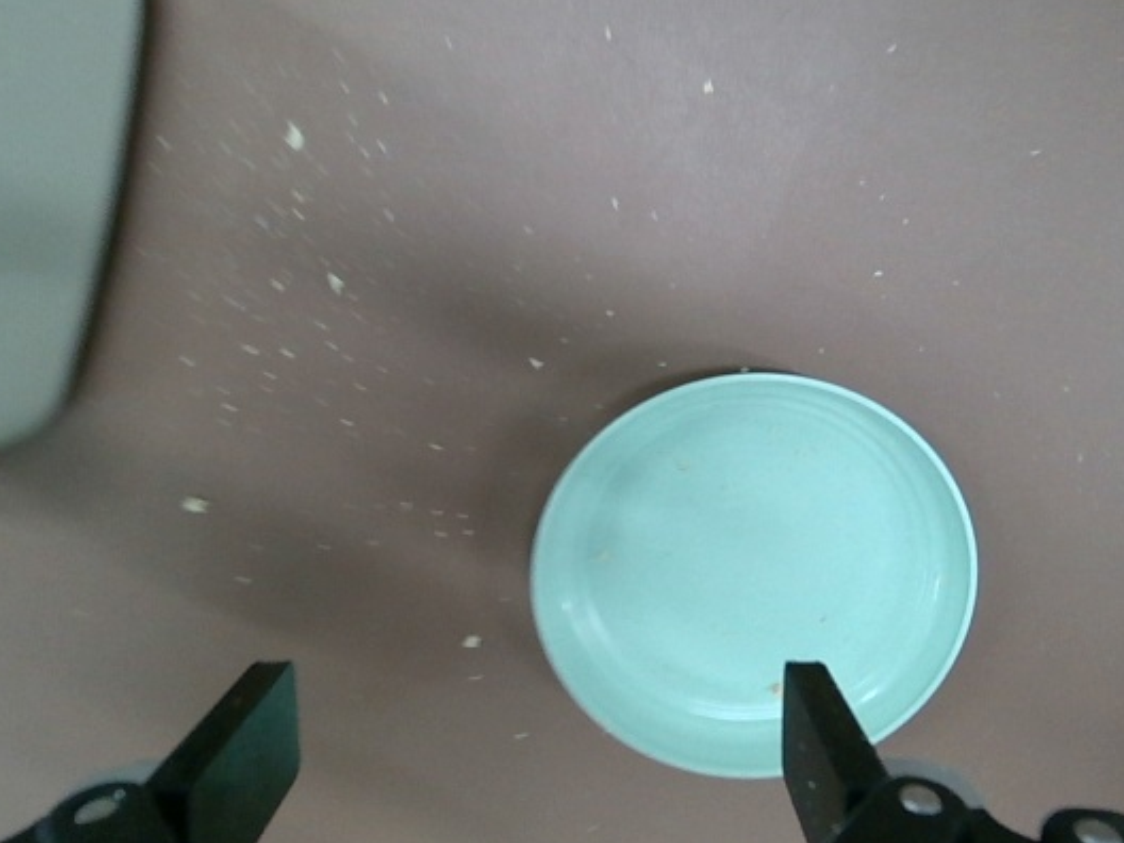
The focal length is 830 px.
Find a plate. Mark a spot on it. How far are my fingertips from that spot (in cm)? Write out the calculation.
Where the fingertips would meet: pixel (542, 678), depth ≈ 16.4 cm
Plate: pixel (754, 522), depth ≈ 38.0 cm
Ahead = object depth − fingertip depth = 38.0 − 16.4 = 21.6 cm
Right of the fingertips ≈ 8.4 cm
Down from the fingertips ≈ 1.0 cm
Straight-line distance = √(ahead² + right² + down²) = √(21.6² + 8.4² + 1.0²) = 23.2 cm
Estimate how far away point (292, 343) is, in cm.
37.9
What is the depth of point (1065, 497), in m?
0.37
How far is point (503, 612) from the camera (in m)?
0.40
